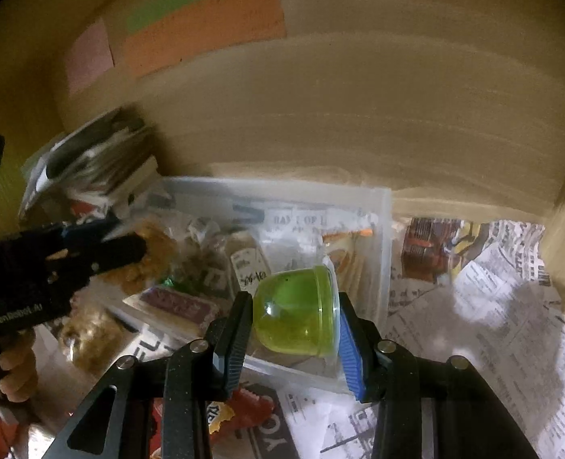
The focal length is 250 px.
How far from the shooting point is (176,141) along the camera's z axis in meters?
0.291

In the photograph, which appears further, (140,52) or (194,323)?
(140,52)

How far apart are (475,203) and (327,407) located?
250 millimetres

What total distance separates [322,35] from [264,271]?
20.8 centimetres

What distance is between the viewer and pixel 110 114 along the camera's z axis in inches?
9.87

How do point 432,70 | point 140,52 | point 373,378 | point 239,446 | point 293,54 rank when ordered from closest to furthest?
point 373,378, point 239,446, point 432,70, point 293,54, point 140,52

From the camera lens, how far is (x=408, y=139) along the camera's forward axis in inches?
8.02

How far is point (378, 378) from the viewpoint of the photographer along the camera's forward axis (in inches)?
2.43

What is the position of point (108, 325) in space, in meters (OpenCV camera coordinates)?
(-0.171, 0.091, 0.186)

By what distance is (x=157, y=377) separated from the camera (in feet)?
0.206

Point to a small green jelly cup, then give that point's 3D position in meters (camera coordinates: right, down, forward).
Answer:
(297, 311), at (0.007, 0.036, 0.106)

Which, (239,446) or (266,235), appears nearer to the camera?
(239,446)

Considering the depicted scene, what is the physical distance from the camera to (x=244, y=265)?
0.197m

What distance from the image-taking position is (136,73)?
230 mm

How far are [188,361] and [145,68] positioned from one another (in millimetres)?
319

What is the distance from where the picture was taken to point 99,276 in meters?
0.130

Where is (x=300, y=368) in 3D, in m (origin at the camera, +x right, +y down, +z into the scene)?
(0.012, 0.102, 0.162)

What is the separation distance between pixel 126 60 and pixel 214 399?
1.184 ft
